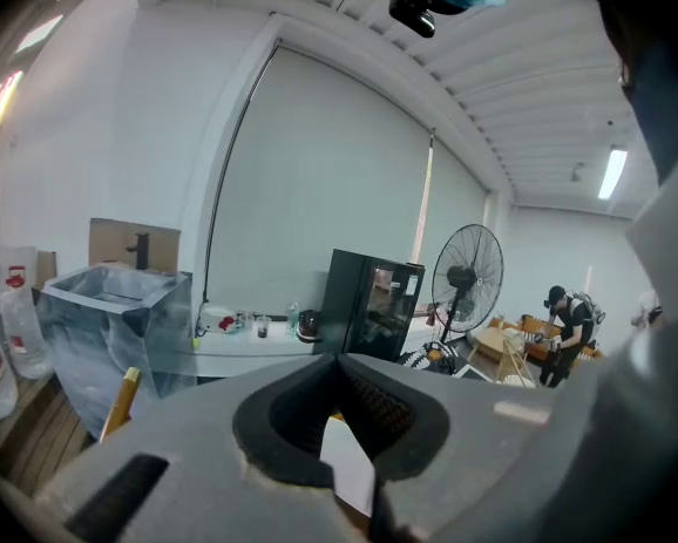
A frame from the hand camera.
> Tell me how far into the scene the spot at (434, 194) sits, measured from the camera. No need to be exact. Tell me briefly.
Roughly 1.8m from the viewpoint.
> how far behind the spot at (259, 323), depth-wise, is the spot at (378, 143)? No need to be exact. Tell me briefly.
by 0.2m
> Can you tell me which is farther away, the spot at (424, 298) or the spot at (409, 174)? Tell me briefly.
The spot at (424, 298) lies farther out.
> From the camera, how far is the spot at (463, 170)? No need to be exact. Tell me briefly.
Looks like 2.0m.
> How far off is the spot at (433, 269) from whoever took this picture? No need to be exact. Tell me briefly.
Looks like 2.0m.
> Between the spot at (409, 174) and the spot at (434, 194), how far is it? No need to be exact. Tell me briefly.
Around 0.4m.
